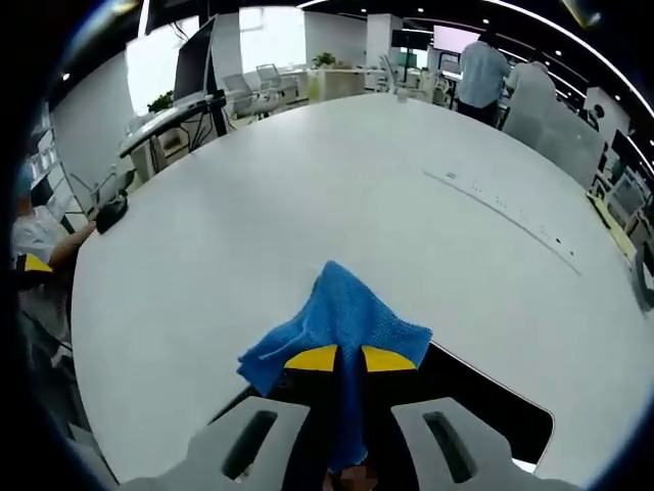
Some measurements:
- i need the depth for point <258, 143>
- Roughly 37.8 centimeters
- is point <178, 194> closer than 20 centimeters to the camera
Return a boolean.
- False
- Say the depth of point <250, 298>.
- Roughly 16.8 centimeters
- closer to camera: point <372, 261> or point <476, 192>?
- Point <372, 261>
- Find the depth of point <252, 273>.
- Roughly 18.3 centimeters
- How far would I have to move to get from point <178, 194> to point <476, 192> in a straight line?
- Roughly 47.3 centimeters
- From the viewpoint of this shot, is point <452, 263> under 8 centimeters away? Return a boolean.
- False
